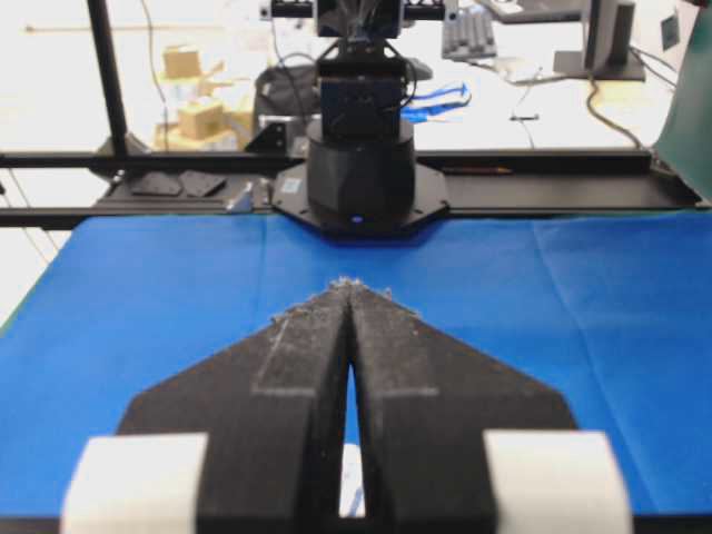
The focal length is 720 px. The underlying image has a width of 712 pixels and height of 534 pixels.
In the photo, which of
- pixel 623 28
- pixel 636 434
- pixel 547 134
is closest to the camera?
pixel 636 434

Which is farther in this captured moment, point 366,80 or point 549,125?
point 549,125

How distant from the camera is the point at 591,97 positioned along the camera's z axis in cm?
121.9

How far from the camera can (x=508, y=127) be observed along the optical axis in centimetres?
110.8

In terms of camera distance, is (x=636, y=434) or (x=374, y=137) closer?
(x=636, y=434)

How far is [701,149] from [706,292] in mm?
222

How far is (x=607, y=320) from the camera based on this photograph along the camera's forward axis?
641 millimetres

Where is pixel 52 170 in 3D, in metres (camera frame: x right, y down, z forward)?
(-0.403, -0.146, 0.975)

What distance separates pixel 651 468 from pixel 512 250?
1.000 feet

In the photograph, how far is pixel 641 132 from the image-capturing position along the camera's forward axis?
3.528ft

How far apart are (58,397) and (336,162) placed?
1.186ft

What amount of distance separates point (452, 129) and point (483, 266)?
17.21 inches

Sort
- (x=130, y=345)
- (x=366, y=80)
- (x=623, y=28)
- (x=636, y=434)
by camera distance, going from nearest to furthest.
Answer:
1. (x=636, y=434)
2. (x=130, y=345)
3. (x=366, y=80)
4. (x=623, y=28)

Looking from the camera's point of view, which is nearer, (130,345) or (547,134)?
(130,345)

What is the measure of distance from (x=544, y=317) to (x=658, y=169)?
0.389 meters

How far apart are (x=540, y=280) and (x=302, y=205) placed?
0.275m

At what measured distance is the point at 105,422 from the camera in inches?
21.20

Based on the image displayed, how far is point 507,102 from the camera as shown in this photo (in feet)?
3.974

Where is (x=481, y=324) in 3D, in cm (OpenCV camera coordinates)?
(11.4, 4.0, 63.8)

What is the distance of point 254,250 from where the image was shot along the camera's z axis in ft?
2.477

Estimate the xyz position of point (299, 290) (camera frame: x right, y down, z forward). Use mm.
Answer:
(-49, 12, 689)

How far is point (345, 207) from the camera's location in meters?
0.781

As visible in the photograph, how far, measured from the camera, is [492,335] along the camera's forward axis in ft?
2.046
